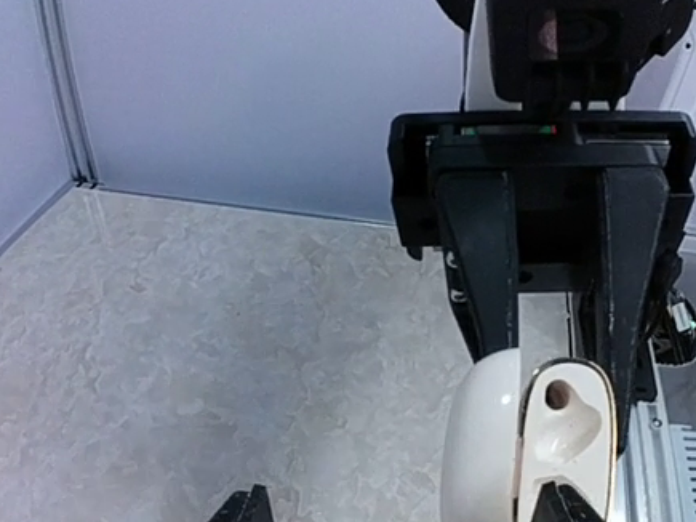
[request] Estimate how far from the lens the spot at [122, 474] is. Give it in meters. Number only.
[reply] 0.424
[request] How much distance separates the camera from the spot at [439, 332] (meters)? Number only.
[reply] 0.551
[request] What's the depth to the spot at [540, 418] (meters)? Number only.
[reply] 0.117
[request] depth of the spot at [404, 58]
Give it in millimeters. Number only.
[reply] 633
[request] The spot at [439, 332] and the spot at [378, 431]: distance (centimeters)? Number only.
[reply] 13.4
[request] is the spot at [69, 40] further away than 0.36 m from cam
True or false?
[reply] true
